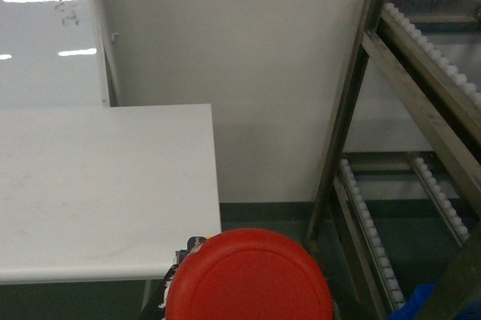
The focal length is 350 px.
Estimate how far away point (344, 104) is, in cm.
99.6
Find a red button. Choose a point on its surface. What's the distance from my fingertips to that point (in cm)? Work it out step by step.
Where the fingertips would meet: pixel (242, 278), depth: about 10.0 cm
Red button: pixel (250, 313), depth: about 6.7 cm
Ahead = object depth - fingertip depth = 6.7 - 10.0 = -3.3 cm
Right of the fingertips: about -0.1 cm
Down from the fingertips: about -0.1 cm
Straight-line distance = sqrt(ahead^2 + right^2 + down^2) = sqrt((-3.3)^2 + (-0.1)^2 + (-0.1)^2) = 3.3 cm
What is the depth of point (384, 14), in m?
0.862
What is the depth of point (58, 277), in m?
0.475
